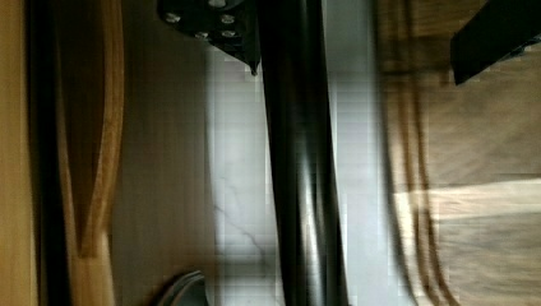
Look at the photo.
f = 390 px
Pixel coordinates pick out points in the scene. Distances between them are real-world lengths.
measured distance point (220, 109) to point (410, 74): 10 centimeters.
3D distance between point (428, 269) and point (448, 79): 9 centimeters.
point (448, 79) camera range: 18 centimeters.
